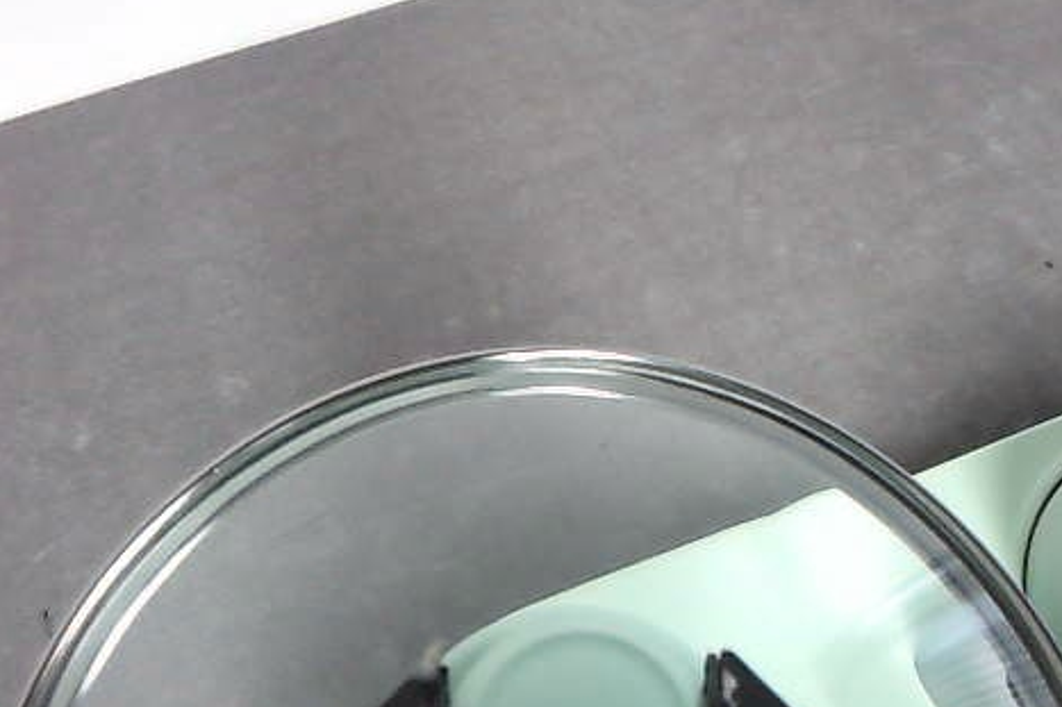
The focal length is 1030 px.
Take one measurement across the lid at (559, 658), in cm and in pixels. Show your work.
Actual size ≈ 14.5 cm
Edge pixels: (41, 668), (1052, 650)
Size in the image = √((1052 − 41)² + (668 − 650)²) = 1011 px
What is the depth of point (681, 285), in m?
0.475
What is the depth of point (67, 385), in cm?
45.1
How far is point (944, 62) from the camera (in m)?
0.537
